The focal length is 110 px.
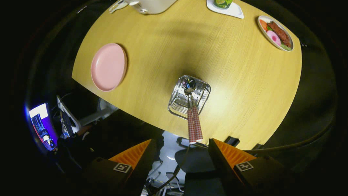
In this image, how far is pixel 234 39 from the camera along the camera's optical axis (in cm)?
23.4

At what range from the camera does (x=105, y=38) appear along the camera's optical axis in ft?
1.109

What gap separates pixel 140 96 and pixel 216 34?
33.0 cm

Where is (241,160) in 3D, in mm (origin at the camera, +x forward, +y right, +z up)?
(72, 66, -71)

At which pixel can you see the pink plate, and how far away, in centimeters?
(108, 66), 35.5 centimeters

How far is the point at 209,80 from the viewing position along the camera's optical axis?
0.282 m

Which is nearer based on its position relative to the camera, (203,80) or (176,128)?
(203,80)

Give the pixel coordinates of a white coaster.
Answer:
(229, 9)

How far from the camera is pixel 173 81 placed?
0.309 metres

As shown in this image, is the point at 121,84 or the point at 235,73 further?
the point at 121,84

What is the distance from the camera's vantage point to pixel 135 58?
325 mm

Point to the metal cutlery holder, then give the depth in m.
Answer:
[179,103], 0.305 m

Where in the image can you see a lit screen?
[42,127]

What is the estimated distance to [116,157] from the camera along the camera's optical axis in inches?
3.33

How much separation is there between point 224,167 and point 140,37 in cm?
43.1

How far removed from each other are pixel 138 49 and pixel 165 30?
0.379 feet

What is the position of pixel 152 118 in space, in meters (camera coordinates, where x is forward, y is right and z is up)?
(0.353, -0.073, -0.078)

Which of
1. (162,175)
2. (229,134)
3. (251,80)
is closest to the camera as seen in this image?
(251,80)

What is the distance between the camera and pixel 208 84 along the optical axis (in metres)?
0.278

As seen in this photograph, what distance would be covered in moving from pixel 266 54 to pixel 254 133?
323mm

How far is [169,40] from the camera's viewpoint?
0.286 m

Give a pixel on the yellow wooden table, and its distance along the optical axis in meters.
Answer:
[232,68], 0.258 meters
